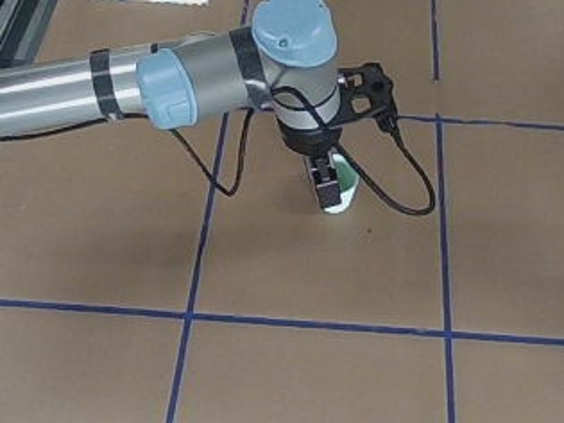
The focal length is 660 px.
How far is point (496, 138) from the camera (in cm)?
121.4
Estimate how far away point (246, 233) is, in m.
1.102
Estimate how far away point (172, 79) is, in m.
0.614
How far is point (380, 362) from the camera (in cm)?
98.1
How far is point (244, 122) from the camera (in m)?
1.226
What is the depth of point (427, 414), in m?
0.939
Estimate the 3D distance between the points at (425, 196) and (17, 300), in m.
0.684
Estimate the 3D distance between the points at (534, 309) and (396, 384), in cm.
25.0
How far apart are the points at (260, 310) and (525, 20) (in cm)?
82.0
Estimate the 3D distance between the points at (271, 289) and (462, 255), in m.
0.317
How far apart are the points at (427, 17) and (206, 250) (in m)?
0.673
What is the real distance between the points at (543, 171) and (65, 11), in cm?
100.8
